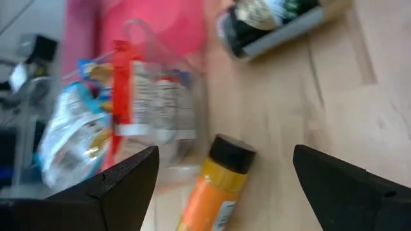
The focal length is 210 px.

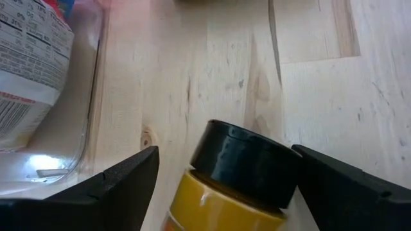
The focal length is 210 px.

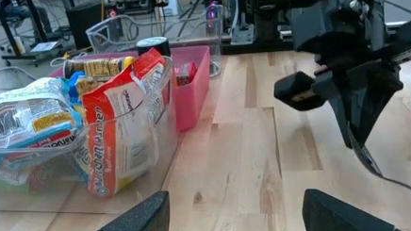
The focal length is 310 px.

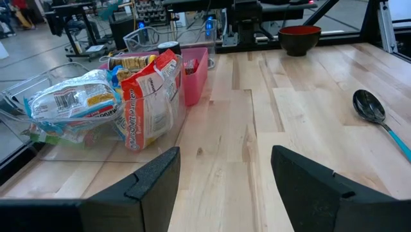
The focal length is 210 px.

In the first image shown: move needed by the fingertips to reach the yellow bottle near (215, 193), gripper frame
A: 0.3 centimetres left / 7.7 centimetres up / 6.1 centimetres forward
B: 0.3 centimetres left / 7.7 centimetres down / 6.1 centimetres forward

B

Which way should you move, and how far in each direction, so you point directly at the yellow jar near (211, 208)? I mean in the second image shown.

0.8 centimetres left / 0.3 centimetres down

